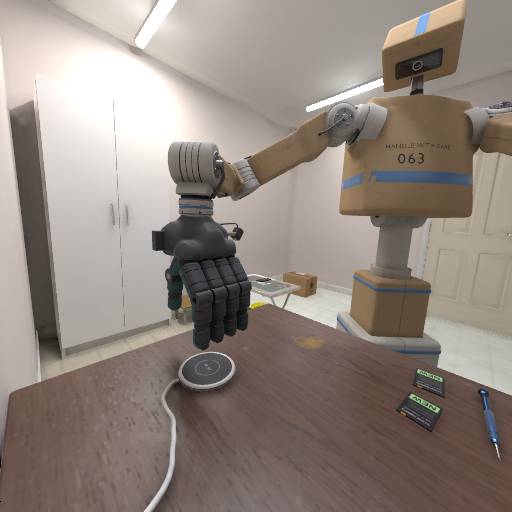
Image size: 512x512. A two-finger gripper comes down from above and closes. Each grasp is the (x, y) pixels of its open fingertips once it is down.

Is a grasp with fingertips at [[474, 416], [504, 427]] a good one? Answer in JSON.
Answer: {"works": true}

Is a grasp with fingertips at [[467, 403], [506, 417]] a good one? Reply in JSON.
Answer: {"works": true}

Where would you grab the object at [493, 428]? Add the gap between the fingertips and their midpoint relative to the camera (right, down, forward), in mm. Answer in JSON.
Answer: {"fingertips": [[473, 415], [504, 428]], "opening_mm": 31, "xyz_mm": [335, 239, 319]}

